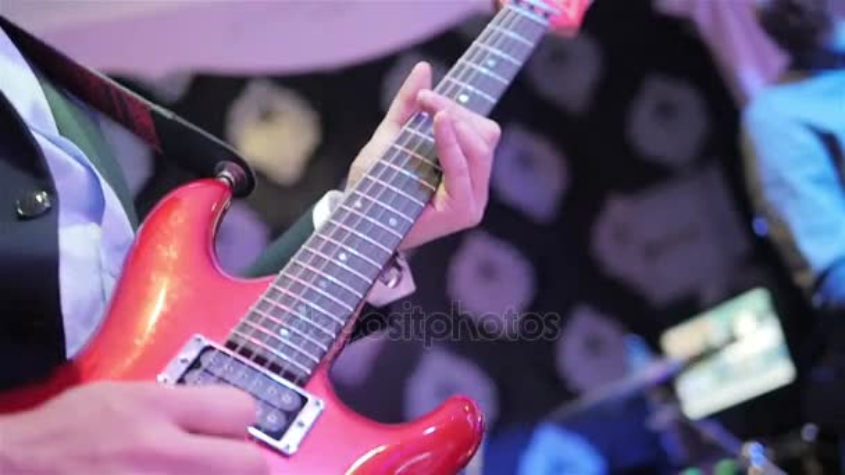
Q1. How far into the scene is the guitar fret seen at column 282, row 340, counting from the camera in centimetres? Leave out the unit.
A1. 87.1

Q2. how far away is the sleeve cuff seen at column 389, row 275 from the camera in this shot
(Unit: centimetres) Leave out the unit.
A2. 98.8

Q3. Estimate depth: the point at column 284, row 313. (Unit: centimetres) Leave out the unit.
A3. 88.8

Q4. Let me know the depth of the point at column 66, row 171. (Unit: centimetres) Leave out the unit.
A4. 93.0

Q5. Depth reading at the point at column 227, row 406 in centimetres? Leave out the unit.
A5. 75.1

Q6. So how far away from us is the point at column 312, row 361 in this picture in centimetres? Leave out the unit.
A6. 86.6

